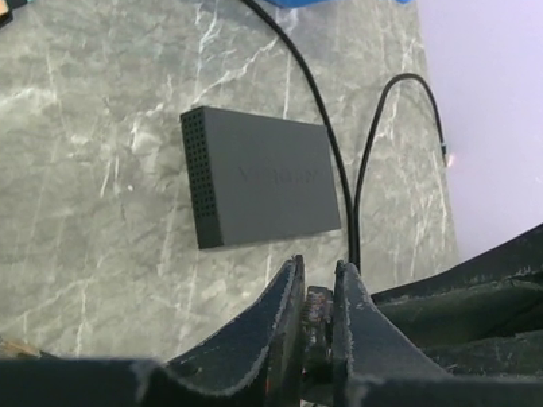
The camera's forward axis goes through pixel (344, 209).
Estimate the camera-relative 3D coordinates of the switch. Units: centimeters. Axes: x right, y up, z backward.

(-6.5, 1.3, -40.6)

